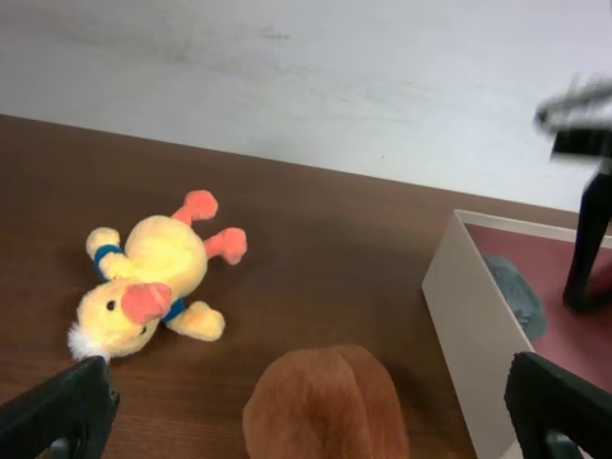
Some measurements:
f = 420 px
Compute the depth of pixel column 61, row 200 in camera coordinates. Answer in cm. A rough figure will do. Relative to the camera, pixel column 61, row 200 sits at a depth of 43 cm.
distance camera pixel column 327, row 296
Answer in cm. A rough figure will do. The range from the camera to pixel column 327, row 296 is 38 cm.
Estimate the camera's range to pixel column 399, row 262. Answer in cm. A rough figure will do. The depth of pixel column 399, row 262 is 45 cm.
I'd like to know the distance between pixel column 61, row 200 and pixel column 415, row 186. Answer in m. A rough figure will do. Pixel column 415, row 186 lies at a distance from pixel column 61, row 200 of about 0.47 m.
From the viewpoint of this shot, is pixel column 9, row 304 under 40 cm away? Yes.
